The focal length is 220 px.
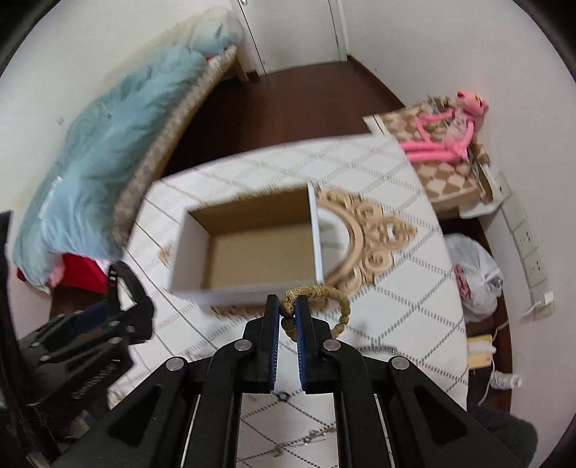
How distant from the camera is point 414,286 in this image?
234 millimetres

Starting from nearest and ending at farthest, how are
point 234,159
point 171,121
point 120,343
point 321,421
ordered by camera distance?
1. point 120,343
2. point 321,421
3. point 234,159
4. point 171,121

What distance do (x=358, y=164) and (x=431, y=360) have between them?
1.014 feet

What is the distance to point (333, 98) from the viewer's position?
125.3 centimetres

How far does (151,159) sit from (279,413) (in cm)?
73.8

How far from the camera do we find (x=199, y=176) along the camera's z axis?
1.381ft

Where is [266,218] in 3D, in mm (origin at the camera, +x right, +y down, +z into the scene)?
(-28, -36, 303)

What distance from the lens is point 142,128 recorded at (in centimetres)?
52.9

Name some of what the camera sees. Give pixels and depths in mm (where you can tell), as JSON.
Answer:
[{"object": "tan beaded bracelet", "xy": [324, 293]}, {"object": "pink plush toy", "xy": [446, 133], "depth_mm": 525}]

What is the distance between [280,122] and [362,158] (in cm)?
106.7

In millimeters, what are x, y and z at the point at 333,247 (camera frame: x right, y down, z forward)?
(60, 3, 284)

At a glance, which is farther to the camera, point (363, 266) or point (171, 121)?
point (171, 121)

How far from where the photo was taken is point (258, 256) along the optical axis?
300 mm

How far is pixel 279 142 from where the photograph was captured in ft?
3.65

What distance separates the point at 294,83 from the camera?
1.50 metres

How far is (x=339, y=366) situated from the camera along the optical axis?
6.7 centimetres

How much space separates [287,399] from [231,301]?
0.444 feet

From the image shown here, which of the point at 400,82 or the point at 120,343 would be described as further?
the point at 400,82
